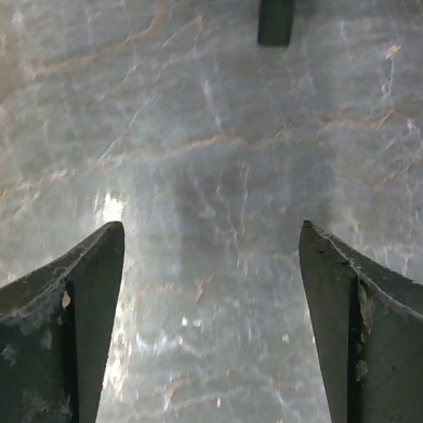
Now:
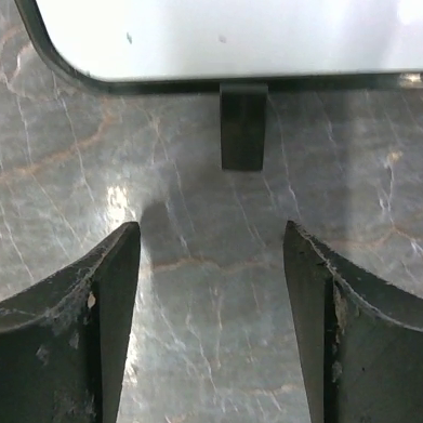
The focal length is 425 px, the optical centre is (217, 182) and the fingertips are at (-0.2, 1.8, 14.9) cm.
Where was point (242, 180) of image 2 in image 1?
[269, 67]
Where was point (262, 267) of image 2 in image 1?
[283, 143]
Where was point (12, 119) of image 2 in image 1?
[77, 15]
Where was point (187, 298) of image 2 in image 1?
[219, 170]
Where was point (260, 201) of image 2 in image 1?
[283, 86]
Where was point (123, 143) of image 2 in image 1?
[171, 36]
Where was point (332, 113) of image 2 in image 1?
[344, 13]
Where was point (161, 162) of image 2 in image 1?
[202, 53]
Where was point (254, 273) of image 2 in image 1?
[276, 148]
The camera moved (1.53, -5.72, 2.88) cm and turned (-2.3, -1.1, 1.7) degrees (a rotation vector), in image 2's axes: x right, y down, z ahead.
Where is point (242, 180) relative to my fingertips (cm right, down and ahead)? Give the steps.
Match in image 1: (269, 67)
Lens distortion: small
Corrected for the turn = (269, 67) rotated by (2.3, 1.1, -1.7) degrees = (274, 47)
Disparity in y = 47 − 180 = -133 px
Pixels from centre = 47 − 182 = -135 px
Depth = (focal length × move down − pixels from centre × move ahead) ÷ disparity = (425 × (-5.72) − (-135) × 2.88) ÷ (-133) = (-2431 − (-388.8)) ÷ (-133) = -2042.2 ÷ (-133) = 15.4 cm
Right of the camera = (x − centre x) × depth ÷ focal length = (242 − 217) × 15.4 ÷ 425 = 0.9 cm
Down from the camera = (y − centre y) × depth ÷ focal length = (180 − 182) × 15.4 ÷ 425 = -0.1 cm
Offset = (right, down, depth) − fingertips = (0.9, -0.1, 15.4) − (-0.2, 1.8, 14.9) = (1.1, -1.9, 0.5) cm
Between the fingers? no
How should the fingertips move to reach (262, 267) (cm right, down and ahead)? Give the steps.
Match in image 1: (283, 143)
Lens distortion: small
Corrected for the turn = (283, 143) rotated by (2.3, 1.1, -1.7) degrees = (290, 123)
Disparity in y = 123 − 267 = -144 px
Pixels from centre = 123 − 182 = -59 px
Depth = (focal length × move down − pixels from centre × move ahead) ÷ disparity = (425 × (-5.72) − (-59) × 2.88) ÷ (-144) = (-2431 − (-169.92)) ÷ (-144) = -2261.08 ÷ (-144) = 15.7 cm
Right of the camera = (x − centre x) × depth ÷ focal length = (262 − 217) × 15.7 ÷ 425 = 1.7 cm
Down from the camera = (y − centre y) × depth ÷ focal length = (267 − 182) × 15.7 ÷ 425 = 3.1 cm
Offset = (right, down, depth) − fingertips = (1.7, 3.1, 15.7) − (-0.2, 1.8, 14.9) = (1.9, 1.3, 0.8) cm
Between the fingers? maybe
